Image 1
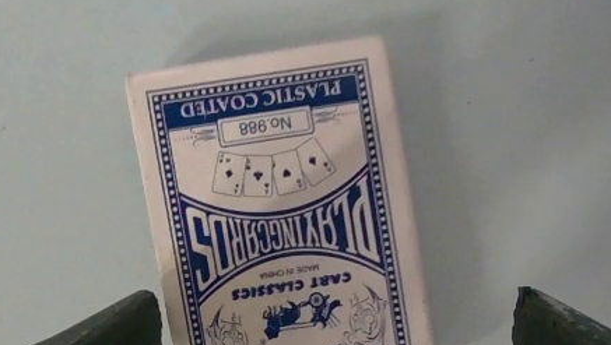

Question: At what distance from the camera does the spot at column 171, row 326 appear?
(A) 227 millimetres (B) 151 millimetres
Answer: B

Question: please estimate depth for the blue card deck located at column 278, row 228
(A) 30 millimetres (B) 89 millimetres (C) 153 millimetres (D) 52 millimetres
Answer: C

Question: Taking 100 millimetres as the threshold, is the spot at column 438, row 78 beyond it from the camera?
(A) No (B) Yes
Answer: B

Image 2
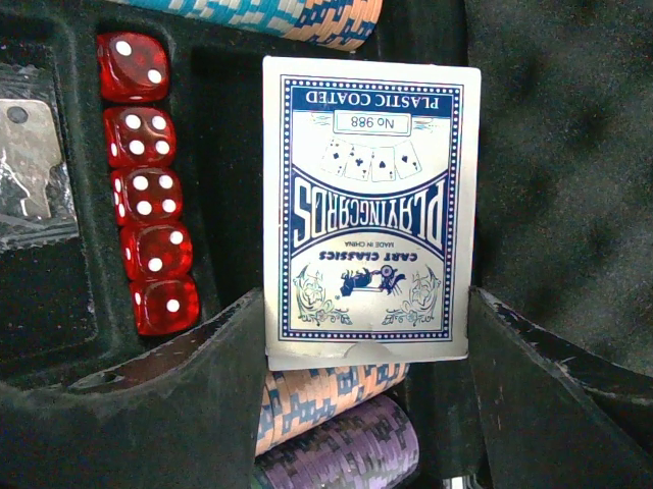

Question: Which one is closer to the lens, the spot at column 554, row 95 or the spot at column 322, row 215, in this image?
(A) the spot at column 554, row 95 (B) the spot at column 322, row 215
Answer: B

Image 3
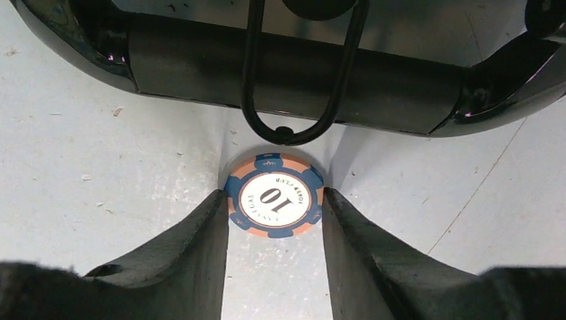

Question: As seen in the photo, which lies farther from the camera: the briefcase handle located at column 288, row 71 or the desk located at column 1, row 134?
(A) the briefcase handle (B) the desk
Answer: B

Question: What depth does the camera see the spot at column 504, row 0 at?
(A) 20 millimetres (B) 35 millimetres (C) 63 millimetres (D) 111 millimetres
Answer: D

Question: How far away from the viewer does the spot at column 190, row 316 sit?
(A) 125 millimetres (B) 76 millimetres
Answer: B

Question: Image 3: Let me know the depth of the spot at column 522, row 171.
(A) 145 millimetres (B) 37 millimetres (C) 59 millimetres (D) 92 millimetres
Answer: A

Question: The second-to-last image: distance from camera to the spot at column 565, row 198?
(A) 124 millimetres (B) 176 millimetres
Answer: B

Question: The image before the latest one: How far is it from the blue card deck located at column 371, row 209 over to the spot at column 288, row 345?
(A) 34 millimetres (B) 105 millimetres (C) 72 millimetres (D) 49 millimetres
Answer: D

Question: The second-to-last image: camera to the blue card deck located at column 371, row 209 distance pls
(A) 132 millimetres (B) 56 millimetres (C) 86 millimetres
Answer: A

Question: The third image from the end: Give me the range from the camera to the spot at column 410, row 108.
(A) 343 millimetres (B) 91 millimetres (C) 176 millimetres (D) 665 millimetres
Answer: C

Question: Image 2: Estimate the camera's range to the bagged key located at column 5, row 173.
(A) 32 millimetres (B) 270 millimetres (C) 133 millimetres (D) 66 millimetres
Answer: C

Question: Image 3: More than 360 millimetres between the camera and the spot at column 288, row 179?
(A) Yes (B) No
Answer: B

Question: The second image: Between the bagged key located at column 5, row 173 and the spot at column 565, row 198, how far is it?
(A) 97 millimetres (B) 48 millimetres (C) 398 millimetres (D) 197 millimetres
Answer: D

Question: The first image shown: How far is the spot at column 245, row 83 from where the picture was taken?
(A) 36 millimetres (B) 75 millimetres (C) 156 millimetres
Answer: C

